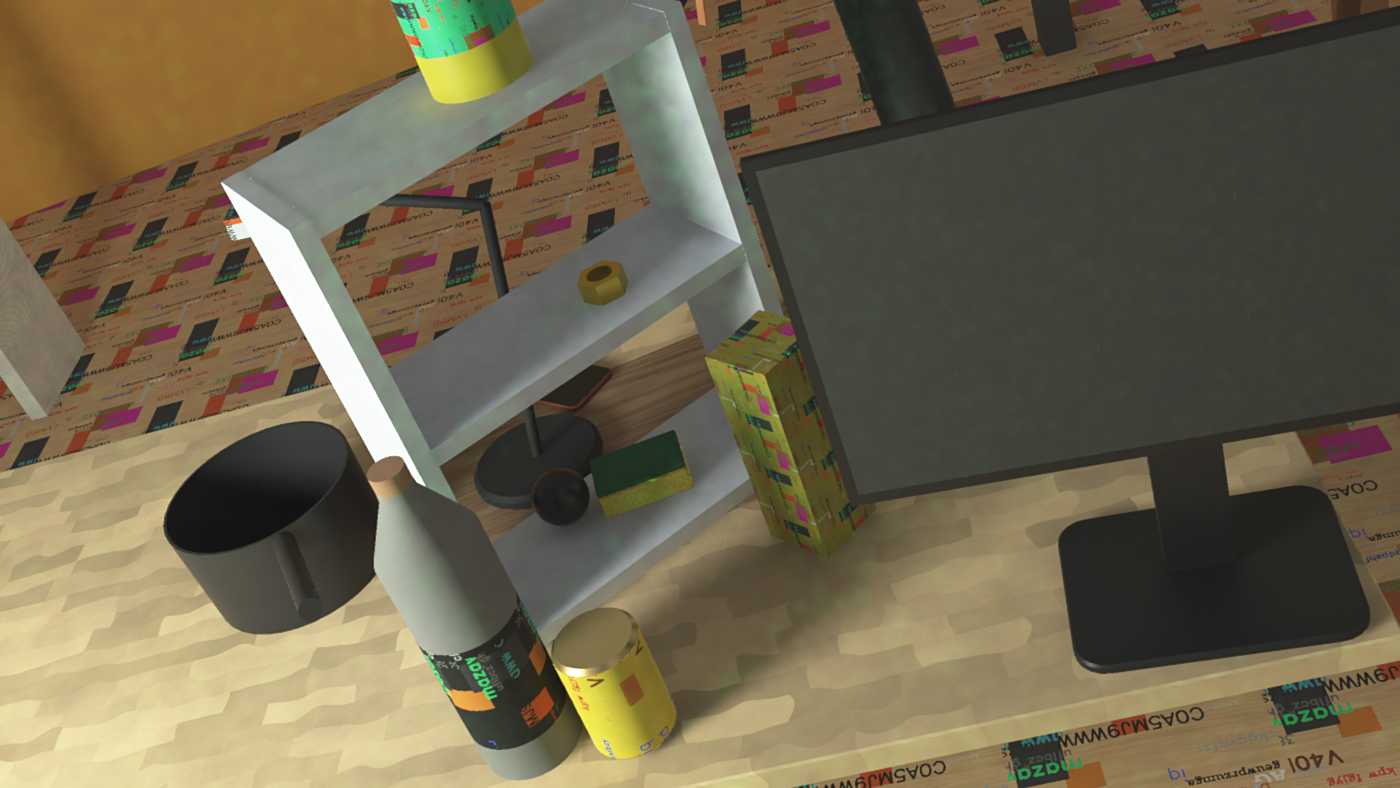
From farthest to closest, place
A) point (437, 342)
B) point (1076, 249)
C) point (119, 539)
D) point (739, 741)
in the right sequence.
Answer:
point (119, 539) > point (437, 342) > point (739, 741) > point (1076, 249)

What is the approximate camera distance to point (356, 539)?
5.047 feet

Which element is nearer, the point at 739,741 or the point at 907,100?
the point at 739,741

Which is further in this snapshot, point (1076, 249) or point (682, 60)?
point (682, 60)

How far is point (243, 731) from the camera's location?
1.438 m

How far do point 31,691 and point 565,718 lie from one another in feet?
2.146

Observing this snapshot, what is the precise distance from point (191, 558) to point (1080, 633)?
843mm

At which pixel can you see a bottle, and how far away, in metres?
[471,625], 1.183 metres

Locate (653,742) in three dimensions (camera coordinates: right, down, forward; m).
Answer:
(-0.038, 0.285, 1.258)

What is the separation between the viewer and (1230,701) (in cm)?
188.8

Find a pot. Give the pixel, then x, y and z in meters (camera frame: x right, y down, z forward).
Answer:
[262, 505], at (-0.475, 0.121, 1.669)

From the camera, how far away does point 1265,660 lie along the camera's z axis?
1.154 meters

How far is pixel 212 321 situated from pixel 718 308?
2.355 m

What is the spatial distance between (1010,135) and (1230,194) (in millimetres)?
153

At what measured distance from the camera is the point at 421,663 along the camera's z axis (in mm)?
1438

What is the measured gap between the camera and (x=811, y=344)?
111.8 centimetres

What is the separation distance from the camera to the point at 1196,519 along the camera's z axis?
120.1 cm

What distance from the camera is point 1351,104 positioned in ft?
3.180

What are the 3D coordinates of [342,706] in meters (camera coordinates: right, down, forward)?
(-0.331, 0.289, 1.424)
